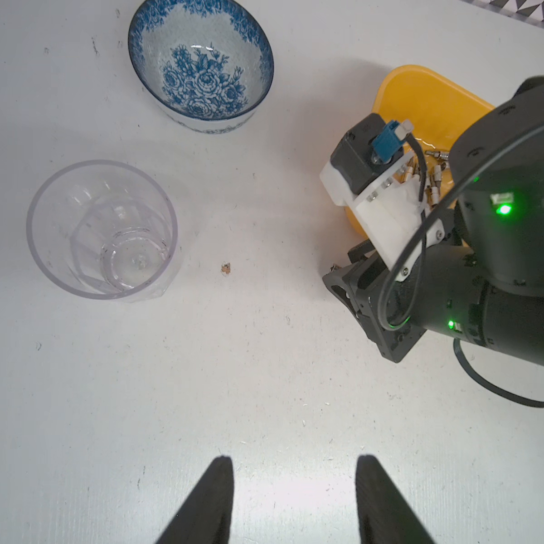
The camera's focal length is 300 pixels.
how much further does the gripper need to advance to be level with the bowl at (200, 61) Approx. 29.5 cm.
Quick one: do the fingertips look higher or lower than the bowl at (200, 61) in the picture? In the picture, the fingertips appear lower than the bowl at (200, 61).
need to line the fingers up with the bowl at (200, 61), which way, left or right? Confirmed: left.
